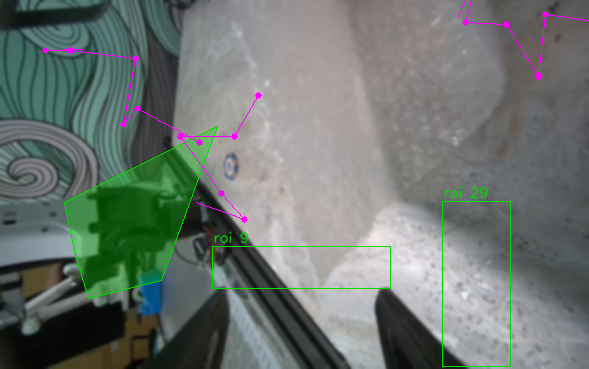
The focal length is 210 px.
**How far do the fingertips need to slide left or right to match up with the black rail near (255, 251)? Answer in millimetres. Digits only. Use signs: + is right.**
-62

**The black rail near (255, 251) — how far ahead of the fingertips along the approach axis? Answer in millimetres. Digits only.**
152

